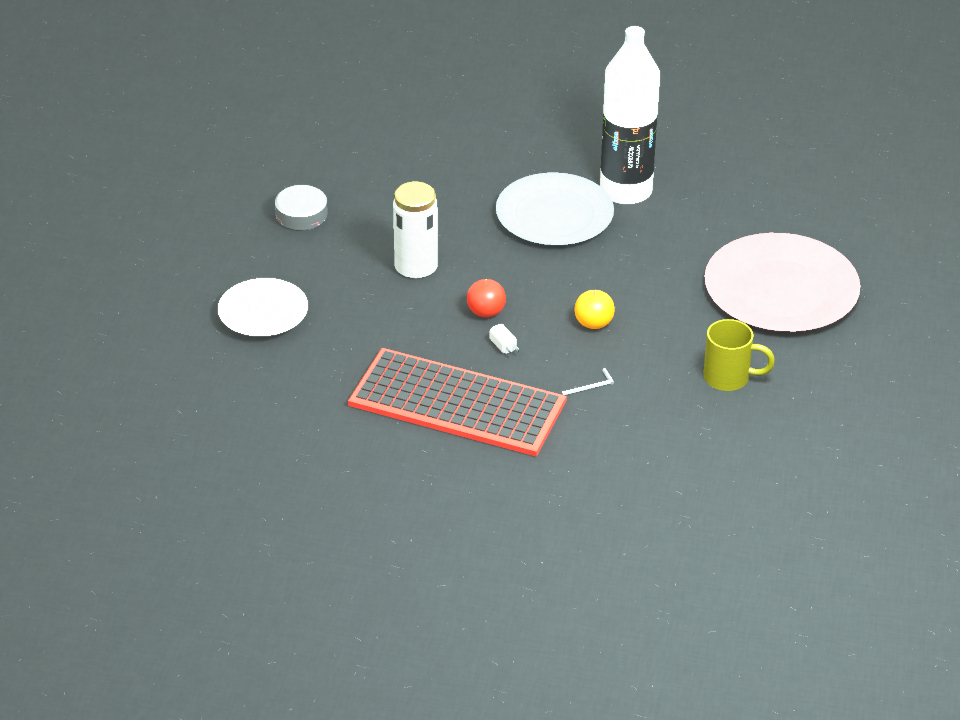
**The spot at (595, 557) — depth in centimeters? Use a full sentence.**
The distance between the camera and the spot at (595, 557) comes out to 337 cm.

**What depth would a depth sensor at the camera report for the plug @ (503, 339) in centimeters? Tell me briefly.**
From the lens, the plug @ (503, 339) is about 368 cm away.

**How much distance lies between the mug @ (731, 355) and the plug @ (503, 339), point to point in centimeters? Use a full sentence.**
Measured in 3D, the distance from the mug @ (731, 355) to the plug @ (503, 339) is 35 cm.

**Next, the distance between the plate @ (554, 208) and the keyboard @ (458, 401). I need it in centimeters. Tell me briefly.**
The plate @ (554, 208) and the keyboard @ (458, 401) are 51 cm apart.

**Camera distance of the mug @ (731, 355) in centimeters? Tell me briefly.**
The mug @ (731, 355) is at a depth of 359 cm.

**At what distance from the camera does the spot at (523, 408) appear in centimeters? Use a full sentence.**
In this image, the depth of the spot at (523, 408) is roughly 358 cm.

